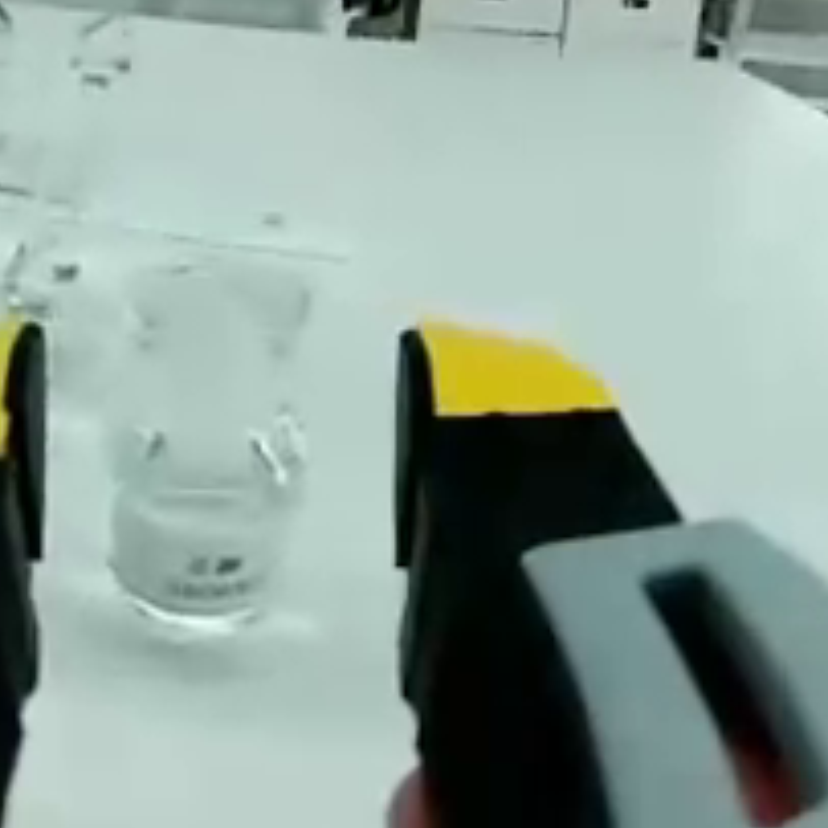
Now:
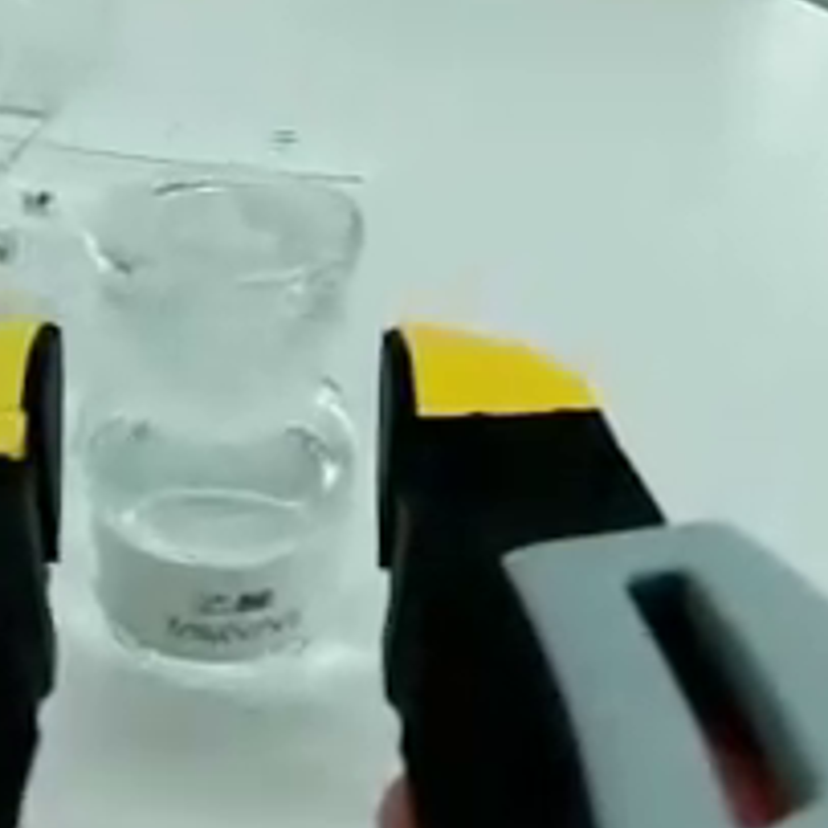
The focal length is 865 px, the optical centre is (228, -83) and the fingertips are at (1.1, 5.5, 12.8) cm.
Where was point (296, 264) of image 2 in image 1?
[294, 327]
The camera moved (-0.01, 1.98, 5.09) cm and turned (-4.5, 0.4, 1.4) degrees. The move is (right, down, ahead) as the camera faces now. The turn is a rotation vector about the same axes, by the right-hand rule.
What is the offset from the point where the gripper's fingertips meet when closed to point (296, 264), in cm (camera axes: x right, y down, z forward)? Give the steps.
Same point in image 1: (294, 327)
Lens distortion: too large to triangulate
Depth by eye ≈ 10.4 cm
Right of the camera ≈ 0.9 cm
Down from the camera ≈ 4.4 cm
Offset = (right, down, depth) − fingertips = (0.9, 4.4, 10.4) − (1.1, 5.5, 12.8) = (-0.2, -1.1, -2.4) cm
Is that point where the fingertips would close? maybe
